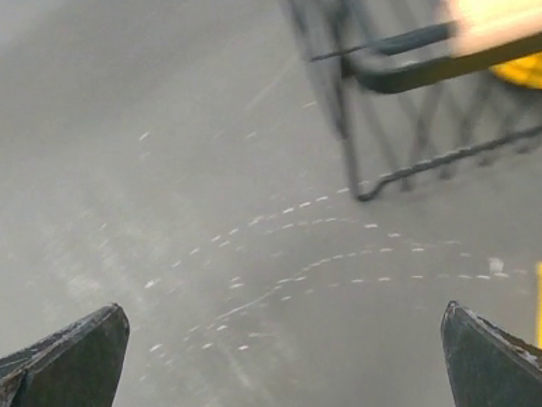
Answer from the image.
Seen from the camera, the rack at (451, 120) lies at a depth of 36.5cm.
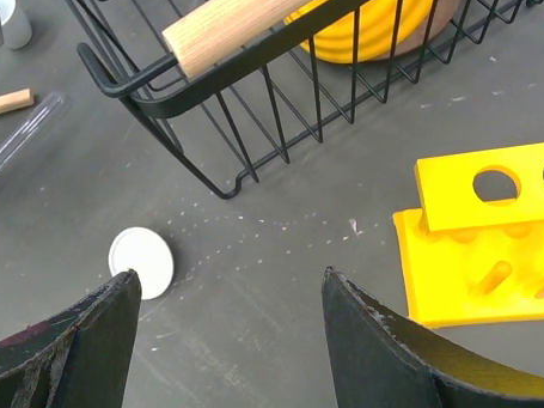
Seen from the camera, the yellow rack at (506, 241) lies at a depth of 29.8cm.
